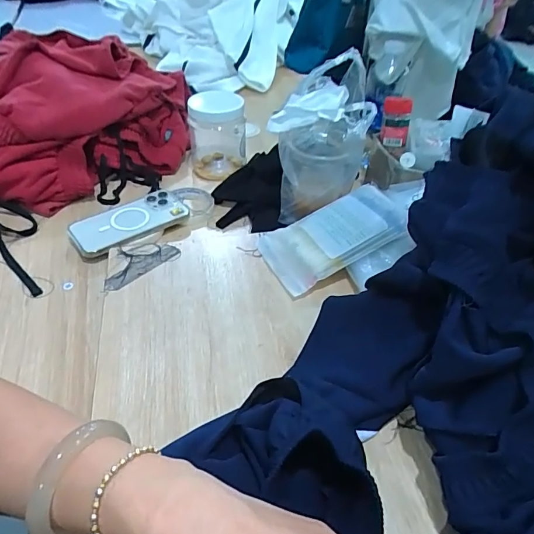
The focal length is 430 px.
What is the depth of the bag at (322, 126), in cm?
57.7
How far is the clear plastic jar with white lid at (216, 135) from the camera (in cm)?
75.5
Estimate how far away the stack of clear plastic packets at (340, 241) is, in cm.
53.8
